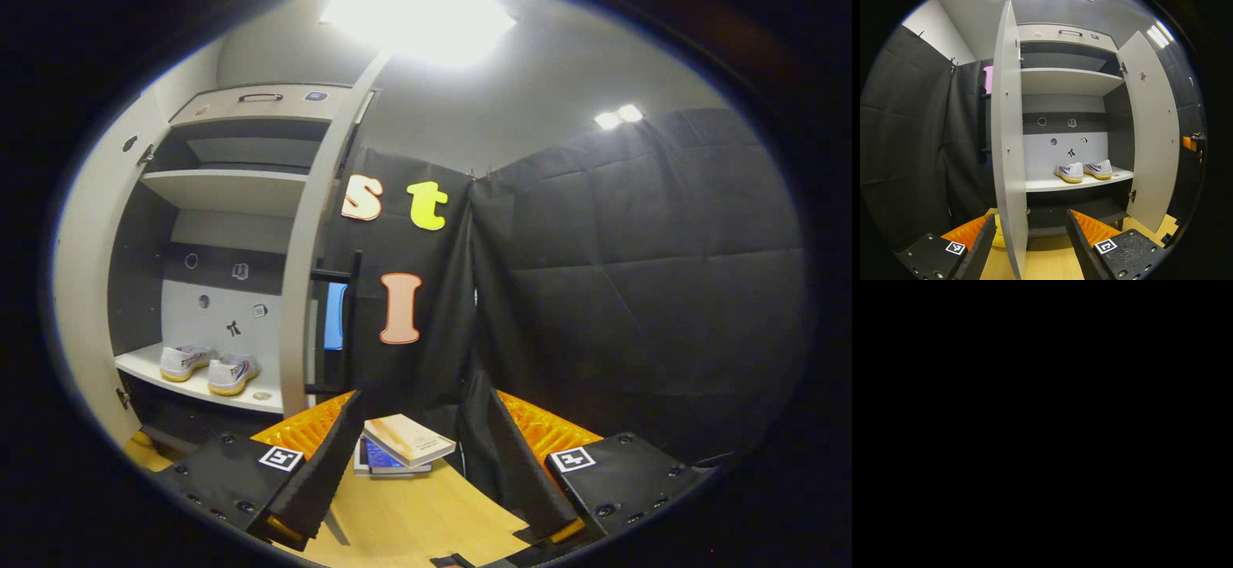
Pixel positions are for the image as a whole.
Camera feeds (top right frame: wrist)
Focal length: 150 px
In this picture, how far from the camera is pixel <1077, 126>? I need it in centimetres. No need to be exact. 80cm or so.
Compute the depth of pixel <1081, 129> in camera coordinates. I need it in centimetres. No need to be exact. 81cm.
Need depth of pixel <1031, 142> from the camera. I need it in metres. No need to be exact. It's about 0.75m away.
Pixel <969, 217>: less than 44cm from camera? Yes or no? No.
